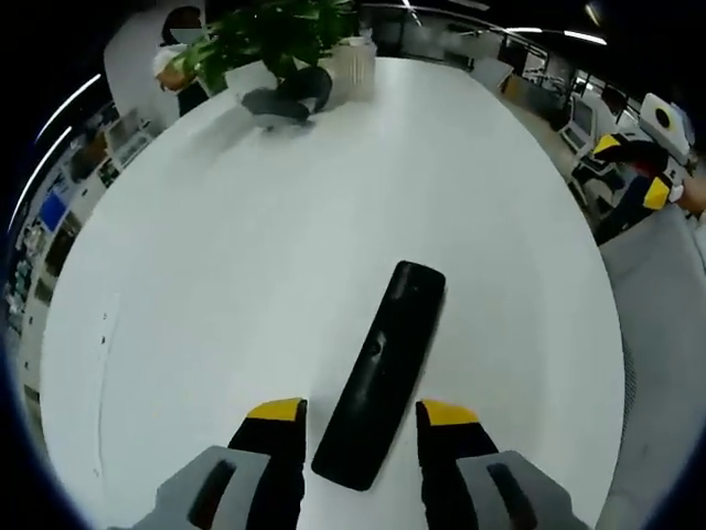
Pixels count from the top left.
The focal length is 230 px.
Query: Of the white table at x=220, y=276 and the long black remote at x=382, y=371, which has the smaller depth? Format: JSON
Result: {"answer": "long black remote"}
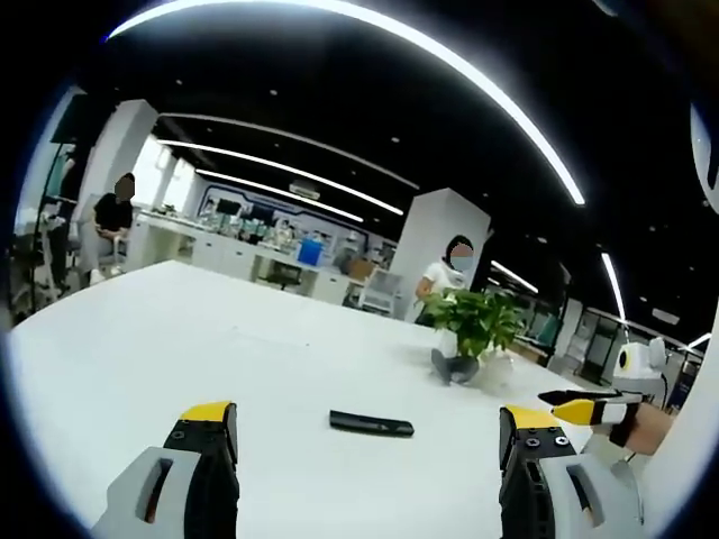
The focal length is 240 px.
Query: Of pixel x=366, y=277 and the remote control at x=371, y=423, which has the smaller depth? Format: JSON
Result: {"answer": "remote control at x=371, y=423"}
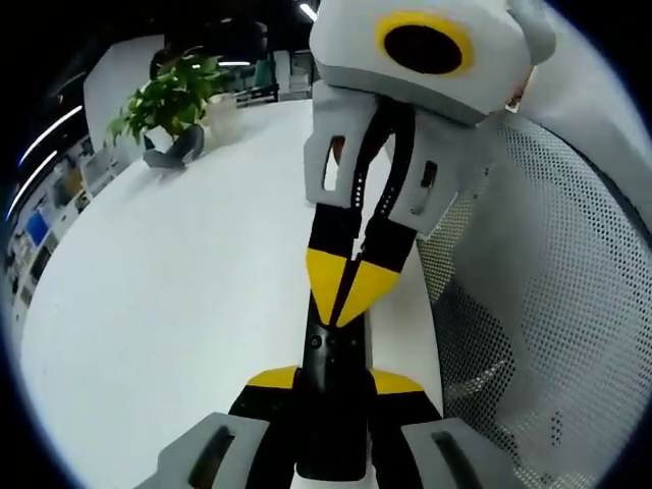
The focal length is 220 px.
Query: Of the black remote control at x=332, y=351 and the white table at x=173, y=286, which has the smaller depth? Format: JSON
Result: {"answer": "black remote control"}
